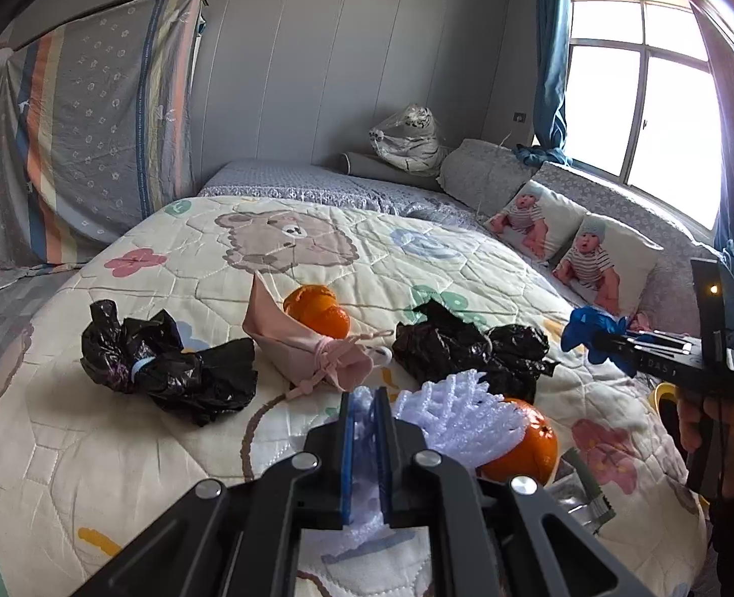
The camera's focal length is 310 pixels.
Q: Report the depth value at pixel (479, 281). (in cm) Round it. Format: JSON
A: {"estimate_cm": 41}
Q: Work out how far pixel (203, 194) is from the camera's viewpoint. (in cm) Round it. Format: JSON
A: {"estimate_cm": 110}
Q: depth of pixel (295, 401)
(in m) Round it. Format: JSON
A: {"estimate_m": 0.19}
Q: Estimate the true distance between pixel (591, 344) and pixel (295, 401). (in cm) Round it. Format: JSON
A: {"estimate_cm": 28}
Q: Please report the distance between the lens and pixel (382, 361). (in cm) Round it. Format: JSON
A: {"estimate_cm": 20}
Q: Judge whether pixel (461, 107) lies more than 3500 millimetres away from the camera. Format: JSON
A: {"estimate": false}
